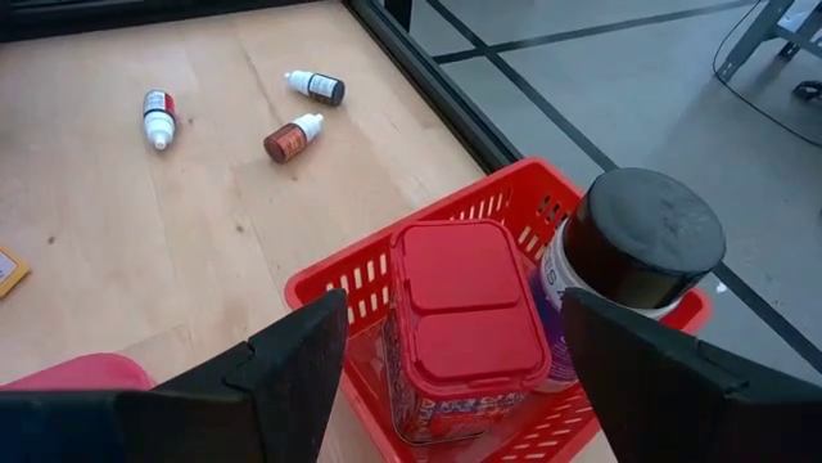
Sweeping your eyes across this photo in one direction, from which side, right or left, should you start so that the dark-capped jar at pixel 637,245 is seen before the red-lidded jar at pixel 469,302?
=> right
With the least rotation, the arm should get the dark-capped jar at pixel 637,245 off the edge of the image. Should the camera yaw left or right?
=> left
